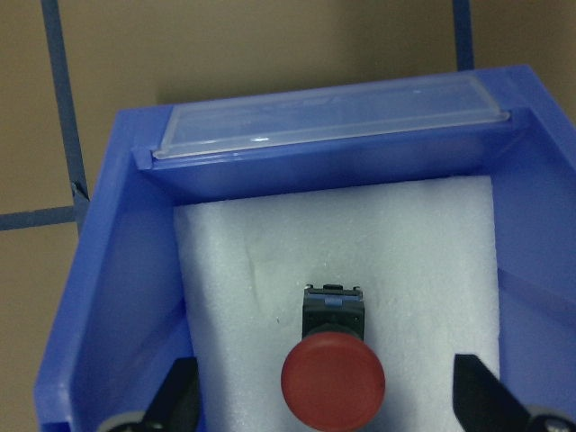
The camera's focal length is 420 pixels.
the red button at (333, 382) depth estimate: 15.3 centimeters
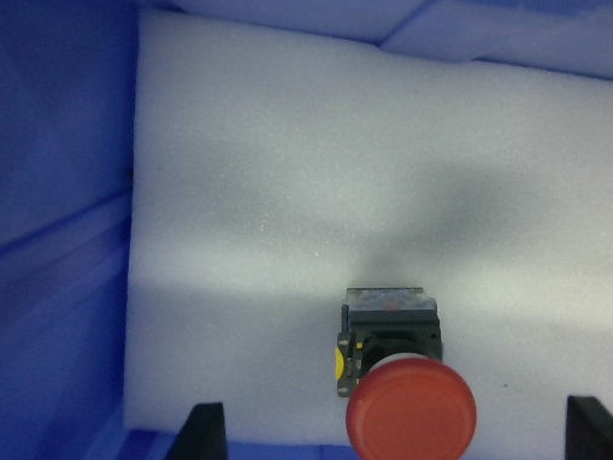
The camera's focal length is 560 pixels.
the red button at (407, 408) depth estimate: 16.0 centimeters
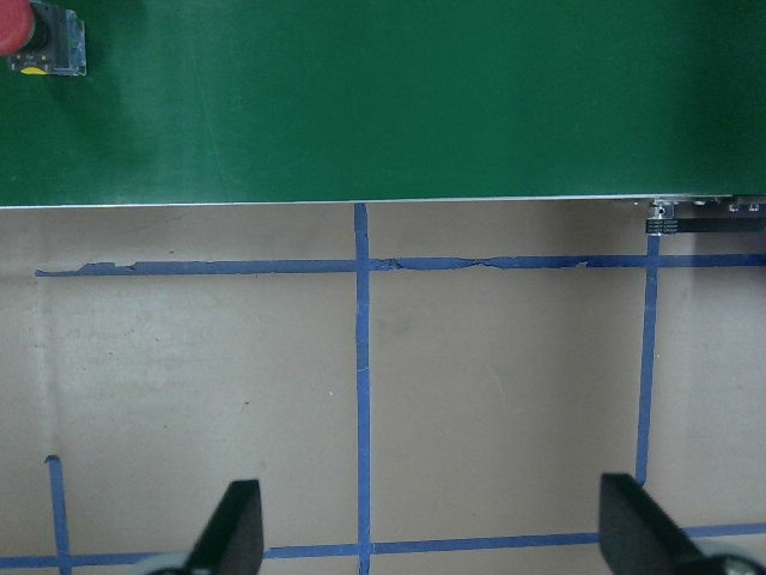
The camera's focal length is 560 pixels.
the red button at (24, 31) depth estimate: 29.7 centimeters
